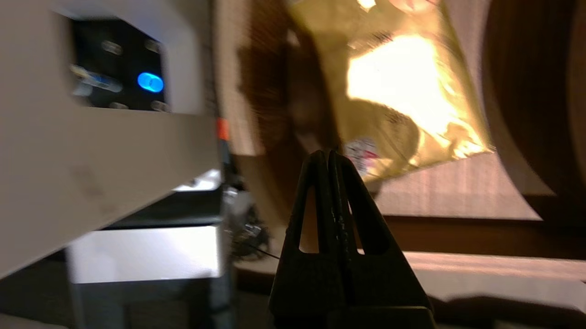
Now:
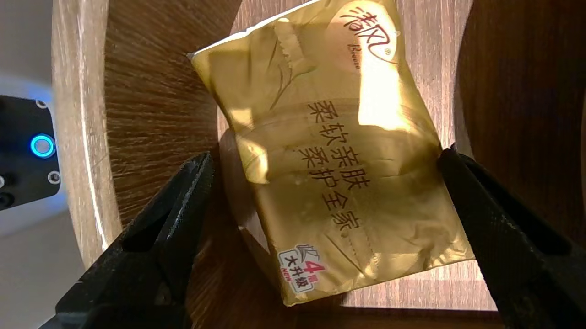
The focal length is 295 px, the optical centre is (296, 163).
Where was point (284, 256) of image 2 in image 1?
[348, 145]
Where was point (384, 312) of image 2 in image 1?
[416, 218]
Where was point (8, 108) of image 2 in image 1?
[127, 50]
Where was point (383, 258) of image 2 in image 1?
[422, 149]
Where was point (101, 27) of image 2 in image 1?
out of view
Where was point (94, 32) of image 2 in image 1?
out of view
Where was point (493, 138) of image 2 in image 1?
[512, 76]
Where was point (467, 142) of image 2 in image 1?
[491, 80]
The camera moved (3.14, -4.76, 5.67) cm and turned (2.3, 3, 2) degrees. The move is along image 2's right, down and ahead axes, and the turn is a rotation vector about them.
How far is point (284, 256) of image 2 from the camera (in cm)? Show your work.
Match in image 1: (348, 145)
Lens distortion: small
With the camera's turn undone = (348, 145) rotated by (-2.3, -3, -2) degrees = (332, 155)
Parallax in y = 155 − 256 = -101 px
Pixels from centre = 155 − 163 = -8 px
Depth = (focal length × move down − pixels from centre × move ahead) ÷ parallax = (295 × (-4.76) − (-8) × 5.67) ÷ (-101) = (-1404.2 − (-45.36)) ÷ (-101) = -1358.84 ÷ (-101) = 13.5 cm
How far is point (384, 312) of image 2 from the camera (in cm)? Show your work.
Match in image 1: (416, 218)
Lens distortion: small
With the camera's turn undone = (416, 218) rotated by (-2.3, -3, -2) degrees = (401, 225)
Parallax in y = 225 − 312 = -87 px
Pixels from centre = 225 − 163 = 62 px
Depth = (focal length × move down − pixels from centre × move ahead) ÷ parallax = (295 × (-4.76) − 62 × 5.67) ÷ (-87) = (-1404.2 − 351.54) ÷ (-87) = -1755.74 ÷ (-87) = 20.2 cm
